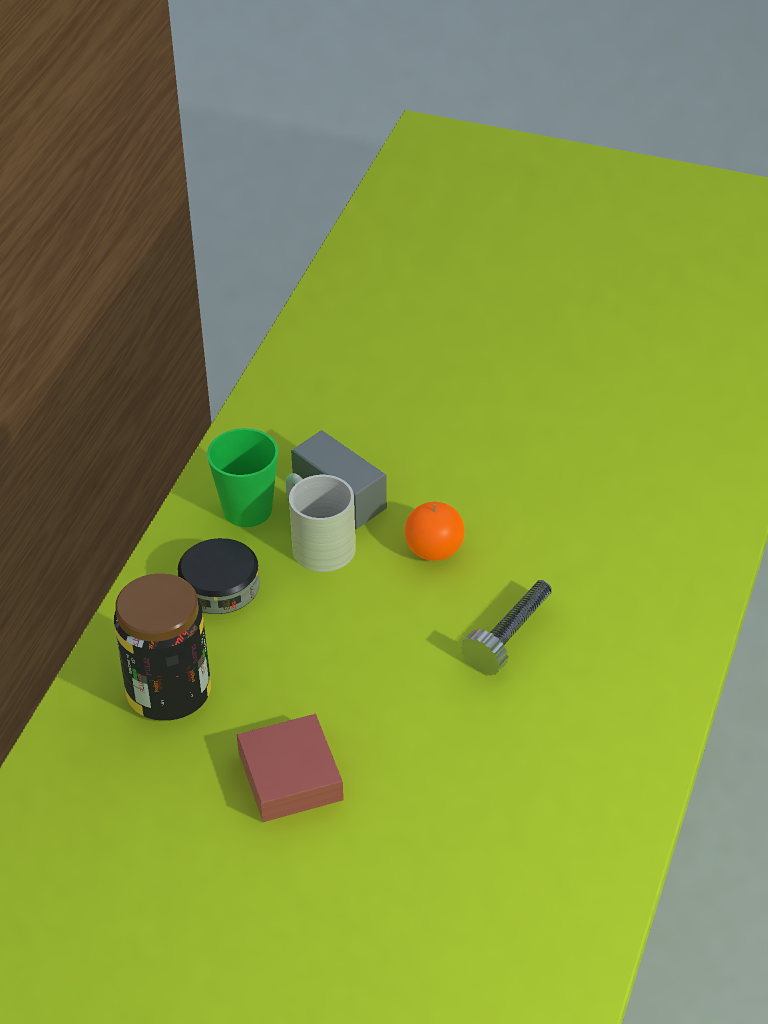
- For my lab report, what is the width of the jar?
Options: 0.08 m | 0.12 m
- 0.08 m
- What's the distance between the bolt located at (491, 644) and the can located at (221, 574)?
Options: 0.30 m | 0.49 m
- 0.30 m
